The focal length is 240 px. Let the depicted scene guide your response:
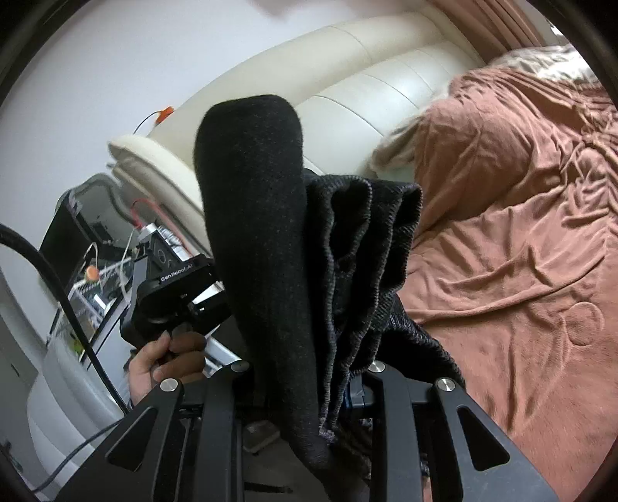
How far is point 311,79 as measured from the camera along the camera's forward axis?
622 millimetres

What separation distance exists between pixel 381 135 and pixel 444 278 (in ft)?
1.700

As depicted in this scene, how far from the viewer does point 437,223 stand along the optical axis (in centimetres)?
34.6

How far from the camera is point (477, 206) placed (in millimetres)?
304

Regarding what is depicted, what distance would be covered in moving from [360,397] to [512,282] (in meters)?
0.271

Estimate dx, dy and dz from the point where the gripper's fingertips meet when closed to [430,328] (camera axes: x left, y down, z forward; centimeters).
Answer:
(-14.9, 4.4, 13.7)

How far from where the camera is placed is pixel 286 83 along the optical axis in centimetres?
60.5

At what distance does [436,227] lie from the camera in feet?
1.138

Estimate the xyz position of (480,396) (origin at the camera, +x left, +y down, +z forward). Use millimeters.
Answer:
(-160, 125, 159)

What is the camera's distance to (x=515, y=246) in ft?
0.779

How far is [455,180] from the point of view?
11.87 inches

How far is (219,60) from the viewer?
676 millimetres

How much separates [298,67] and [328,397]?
33.90 inches

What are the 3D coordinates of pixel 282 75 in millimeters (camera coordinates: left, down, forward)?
(76, -584, 600)

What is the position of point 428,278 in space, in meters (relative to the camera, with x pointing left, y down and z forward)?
(-0.173, 0.024, 0.323)

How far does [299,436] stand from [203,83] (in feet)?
3.417

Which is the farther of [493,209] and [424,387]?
[493,209]

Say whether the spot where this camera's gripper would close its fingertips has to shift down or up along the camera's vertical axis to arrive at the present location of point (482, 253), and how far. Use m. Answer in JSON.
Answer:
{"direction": "up", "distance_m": 0.048}

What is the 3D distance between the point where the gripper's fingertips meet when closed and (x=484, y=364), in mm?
193

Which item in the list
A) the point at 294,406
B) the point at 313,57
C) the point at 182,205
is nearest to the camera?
the point at 294,406

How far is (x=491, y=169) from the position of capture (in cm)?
27.1

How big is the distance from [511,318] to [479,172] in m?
0.219

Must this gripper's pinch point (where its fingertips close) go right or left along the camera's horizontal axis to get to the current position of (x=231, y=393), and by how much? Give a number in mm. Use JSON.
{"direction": "left", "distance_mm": 26}

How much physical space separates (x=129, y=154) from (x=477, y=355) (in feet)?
2.259

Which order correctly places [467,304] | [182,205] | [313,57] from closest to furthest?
[467,304] < [182,205] < [313,57]

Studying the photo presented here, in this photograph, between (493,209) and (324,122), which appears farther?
(324,122)

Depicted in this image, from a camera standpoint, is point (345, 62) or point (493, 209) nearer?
point (493, 209)
